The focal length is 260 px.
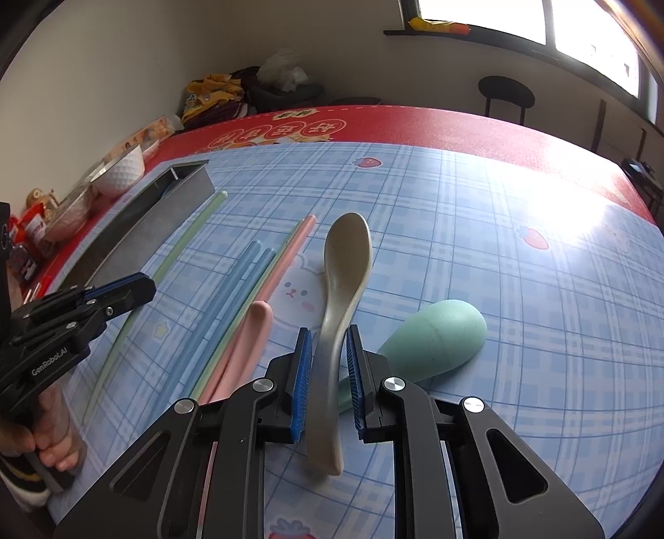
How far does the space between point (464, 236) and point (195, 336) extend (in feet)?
0.65

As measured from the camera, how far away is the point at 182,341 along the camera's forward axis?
0.491 ft

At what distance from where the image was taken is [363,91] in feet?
3.06

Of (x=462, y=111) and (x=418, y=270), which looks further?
(x=462, y=111)

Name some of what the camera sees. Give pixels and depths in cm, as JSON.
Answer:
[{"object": "mint green spoon", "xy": [435, 336], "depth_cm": 11.0}, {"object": "beige plastic spoon", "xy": [346, 257], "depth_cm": 14.8}]

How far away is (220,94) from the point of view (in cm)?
72.4

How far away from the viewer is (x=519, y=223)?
0.538 ft

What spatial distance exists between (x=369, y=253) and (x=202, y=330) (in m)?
0.12

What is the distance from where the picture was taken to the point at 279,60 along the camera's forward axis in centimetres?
75.9

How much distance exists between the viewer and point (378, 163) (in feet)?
0.81

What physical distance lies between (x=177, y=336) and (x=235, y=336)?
54mm

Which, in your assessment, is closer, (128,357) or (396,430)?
(396,430)

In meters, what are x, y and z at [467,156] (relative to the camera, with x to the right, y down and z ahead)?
(0.161, -0.137, 0.240)

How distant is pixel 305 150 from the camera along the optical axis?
0.989 ft

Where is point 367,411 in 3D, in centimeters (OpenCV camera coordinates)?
(1.2, 4.1, 6.9)

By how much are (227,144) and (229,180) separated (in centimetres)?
18.1

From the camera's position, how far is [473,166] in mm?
223
